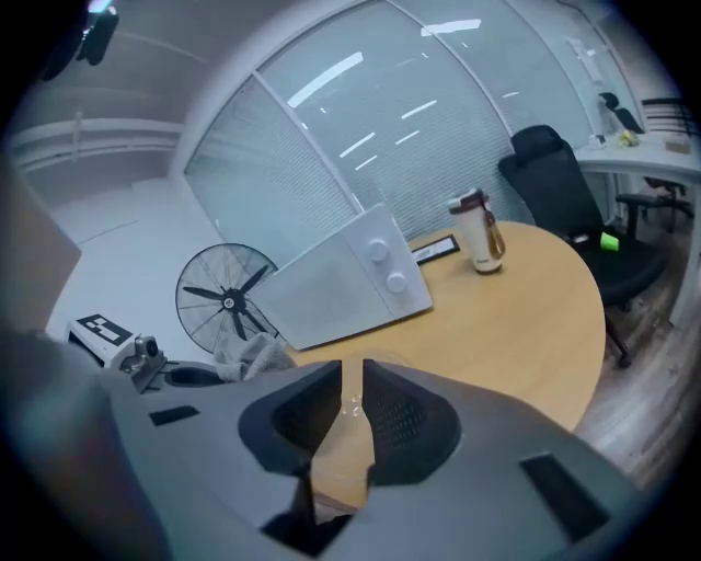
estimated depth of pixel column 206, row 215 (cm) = 114.6
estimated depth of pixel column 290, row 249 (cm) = 113.5
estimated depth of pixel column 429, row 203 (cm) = 84.9
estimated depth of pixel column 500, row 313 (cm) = 23.6
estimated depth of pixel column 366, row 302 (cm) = 37.7
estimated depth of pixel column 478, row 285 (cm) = 32.9
